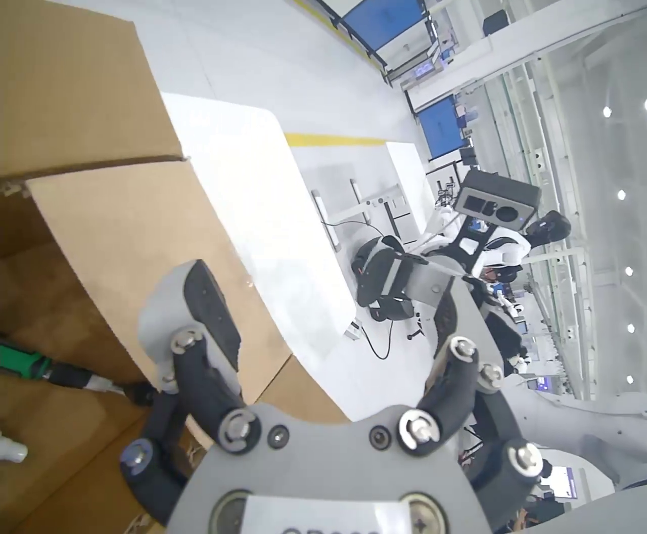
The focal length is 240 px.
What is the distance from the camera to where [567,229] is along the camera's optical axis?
1.412 metres

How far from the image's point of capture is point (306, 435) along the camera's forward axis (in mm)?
57

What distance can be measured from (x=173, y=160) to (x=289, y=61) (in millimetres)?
2391

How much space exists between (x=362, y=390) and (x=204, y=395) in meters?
1.932

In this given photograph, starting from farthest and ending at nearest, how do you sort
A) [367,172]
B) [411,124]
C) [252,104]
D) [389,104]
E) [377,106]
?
[411,124], [389,104], [377,106], [367,172], [252,104]

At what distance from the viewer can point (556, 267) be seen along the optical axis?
16.690 ft

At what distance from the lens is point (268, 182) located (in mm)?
540

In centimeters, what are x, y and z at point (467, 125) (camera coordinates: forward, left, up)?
(513.6, -301.3, 310.9)

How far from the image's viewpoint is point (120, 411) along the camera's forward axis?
25.5 centimetres

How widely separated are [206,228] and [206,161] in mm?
269

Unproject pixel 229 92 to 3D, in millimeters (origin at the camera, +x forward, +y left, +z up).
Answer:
(1360, 587, 1018)

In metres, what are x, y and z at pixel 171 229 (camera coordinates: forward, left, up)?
(0.197, 0.132, 0.031)

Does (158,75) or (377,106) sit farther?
(377,106)

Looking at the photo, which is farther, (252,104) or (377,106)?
(377,106)

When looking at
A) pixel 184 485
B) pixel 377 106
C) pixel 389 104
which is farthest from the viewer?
pixel 389 104

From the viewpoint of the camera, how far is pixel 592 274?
186.50 inches

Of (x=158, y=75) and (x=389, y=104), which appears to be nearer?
(x=158, y=75)

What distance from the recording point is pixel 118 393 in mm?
257

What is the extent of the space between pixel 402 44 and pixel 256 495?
549.4 centimetres

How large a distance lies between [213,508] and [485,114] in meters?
6.930

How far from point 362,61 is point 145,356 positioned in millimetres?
4601

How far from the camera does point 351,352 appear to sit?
1786 mm

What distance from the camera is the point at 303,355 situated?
0.522m
